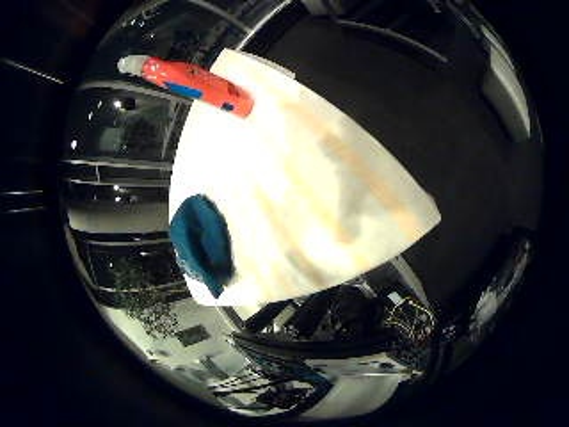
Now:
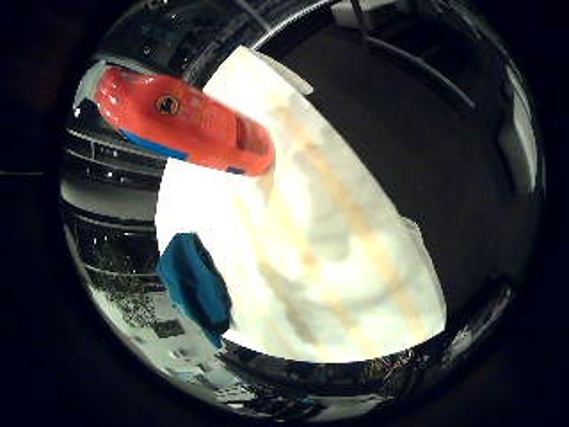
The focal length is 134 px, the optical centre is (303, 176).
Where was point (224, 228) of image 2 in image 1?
[225, 169]
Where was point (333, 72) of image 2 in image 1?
[313, 57]
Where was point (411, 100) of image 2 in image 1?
[388, 67]
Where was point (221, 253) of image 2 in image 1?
[222, 197]
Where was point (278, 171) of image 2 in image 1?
[256, 110]
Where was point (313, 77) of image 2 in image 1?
[296, 65]
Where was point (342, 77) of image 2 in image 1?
[321, 60]
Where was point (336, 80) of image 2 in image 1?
[317, 64]
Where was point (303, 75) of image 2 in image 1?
[286, 66]
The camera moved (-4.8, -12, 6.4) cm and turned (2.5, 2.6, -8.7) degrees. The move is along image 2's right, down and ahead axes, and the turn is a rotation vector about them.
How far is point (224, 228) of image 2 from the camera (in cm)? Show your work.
In image 1: (225, 169)
Lens distortion: too large to triangulate
Depth ≈ 20.3 cm
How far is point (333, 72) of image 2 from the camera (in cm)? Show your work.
In image 1: (313, 57)
Lens distortion: too large to triangulate
Depth ≈ 89.1 cm
